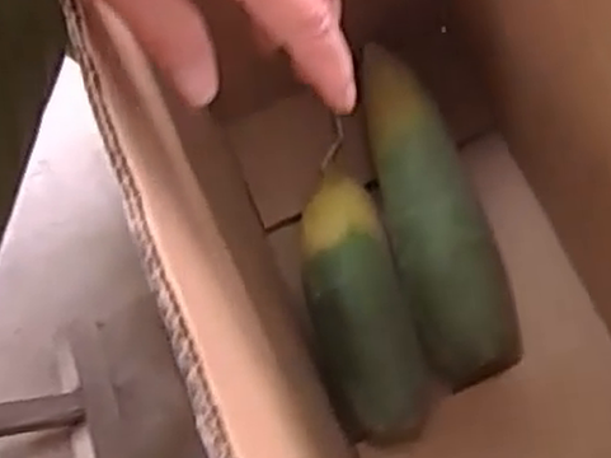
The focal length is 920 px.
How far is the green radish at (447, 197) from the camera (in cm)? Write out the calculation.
Endpoints: (373, 44), (485, 381)
Real span ≈ 22.5 cm
Apparent span = √((485 − 373)² + (381 − 44)²) = 355 px
Depth = focal length × real span / apparent span = 920 × 22.5 / 355 = 58.3 cm
